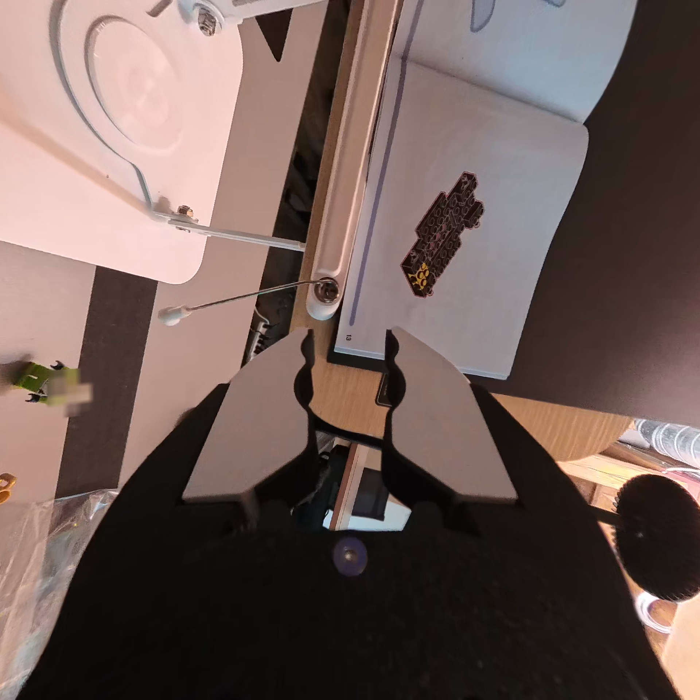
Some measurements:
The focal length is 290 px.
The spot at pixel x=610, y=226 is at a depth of 160 millimeters.
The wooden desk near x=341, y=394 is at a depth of 164 millimeters.
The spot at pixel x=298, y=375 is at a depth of 97 millimeters.
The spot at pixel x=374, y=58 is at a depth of 115 millimeters.
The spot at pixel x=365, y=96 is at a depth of 118 millimeters.
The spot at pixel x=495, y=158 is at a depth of 140 millimeters.
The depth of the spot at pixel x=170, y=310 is 150 millimeters.
